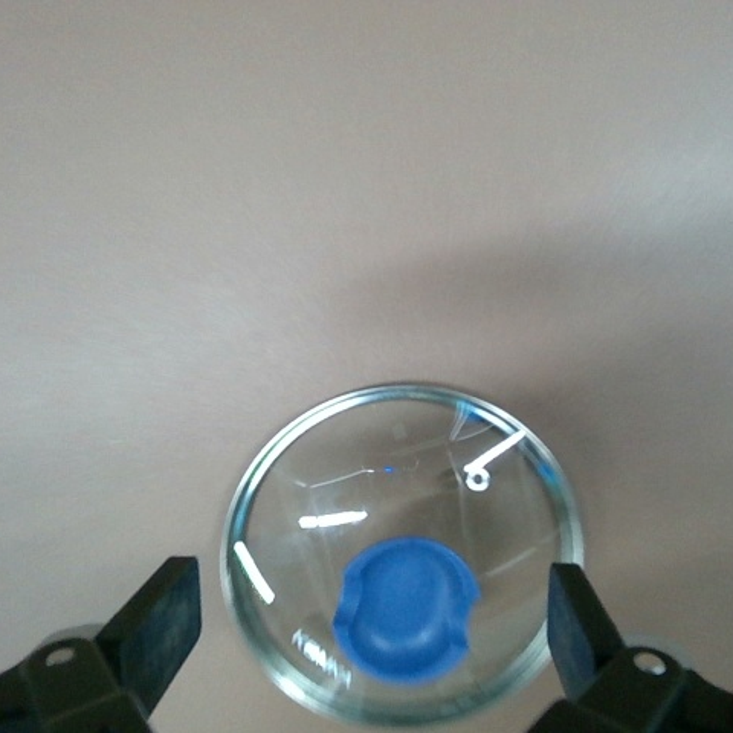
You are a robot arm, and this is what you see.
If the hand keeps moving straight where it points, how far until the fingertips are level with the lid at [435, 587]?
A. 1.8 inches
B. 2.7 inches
B
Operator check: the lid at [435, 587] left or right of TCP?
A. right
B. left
A
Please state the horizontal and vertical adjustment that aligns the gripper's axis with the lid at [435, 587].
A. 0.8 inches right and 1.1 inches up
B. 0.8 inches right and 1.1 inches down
B
